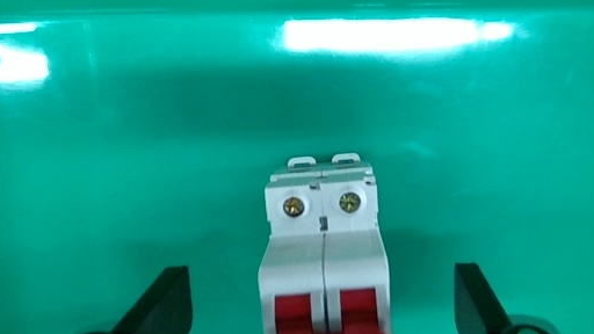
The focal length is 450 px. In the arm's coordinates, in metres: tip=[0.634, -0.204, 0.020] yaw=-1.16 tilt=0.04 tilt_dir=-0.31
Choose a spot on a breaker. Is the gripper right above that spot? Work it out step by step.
Breaker: at (324, 288)
Spot straight below the gripper: (322, 273)
Offset right in the picture ≈ 0.001 m
Offset up in the picture ≈ 0.009 m, after correcting for the viewing angle (in raw pixels, the point is below the landing spot)
Picture right, in the arm's axes = (cos(yaw), sin(yaw)) = (cos(-1.16), sin(-1.16)) = (0.399, -0.917)
Picture up, in the arm's axes = (-sin(yaw), cos(yaw)) = (0.917, 0.399)
Move = offset right × picture right + offset up × picture up = 0.001 × (0.399, -0.917) + 0.009 × (0.917, 0.399) = (0.009, 0.003) m
Goal = tip + move = (0.634, -0.204) + (0.009, 0.003) = (0.643, -0.201) m
Distance to move = √(0.009² + 0.003²) = 0.009 m
Lined up (within 0.02 m)? 0.009 < 0.02, so yes
